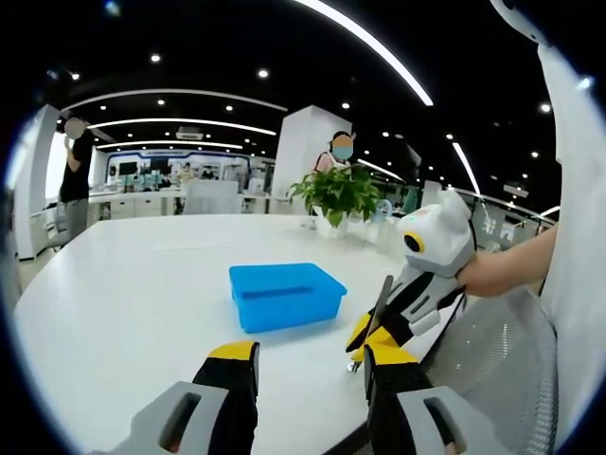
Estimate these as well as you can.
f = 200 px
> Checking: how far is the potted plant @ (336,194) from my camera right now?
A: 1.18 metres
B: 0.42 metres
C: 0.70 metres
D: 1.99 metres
C: 0.70 metres
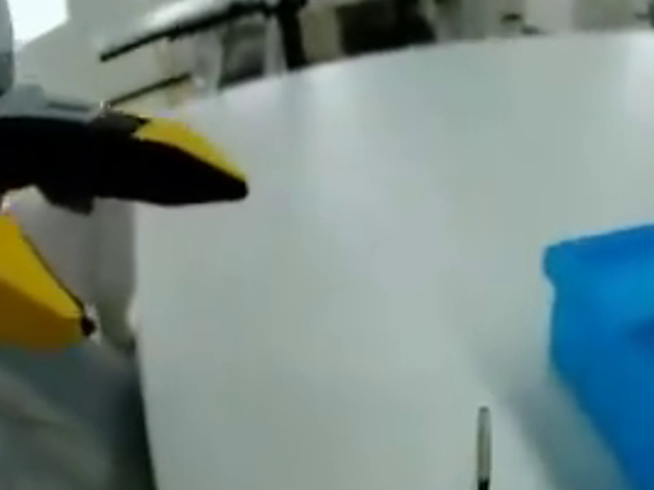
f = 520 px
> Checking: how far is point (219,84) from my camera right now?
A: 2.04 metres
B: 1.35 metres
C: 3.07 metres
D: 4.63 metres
A: 2.04 metres
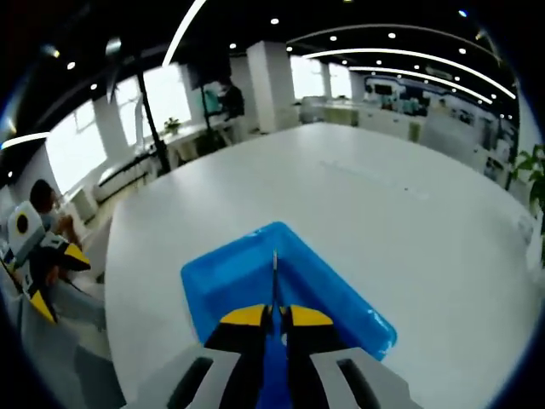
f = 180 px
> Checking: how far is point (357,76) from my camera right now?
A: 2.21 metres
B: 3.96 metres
B: 3.96 metres
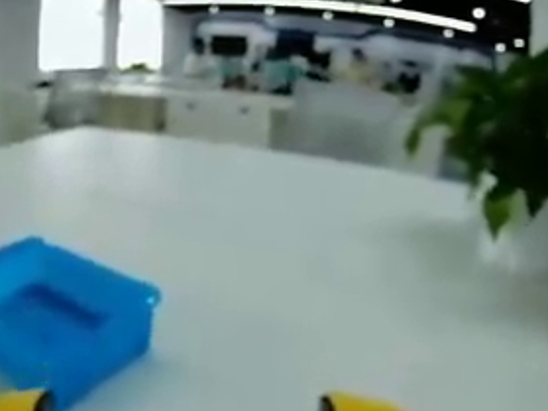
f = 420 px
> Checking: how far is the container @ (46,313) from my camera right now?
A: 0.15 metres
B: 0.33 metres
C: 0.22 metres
B: 0.33 metres
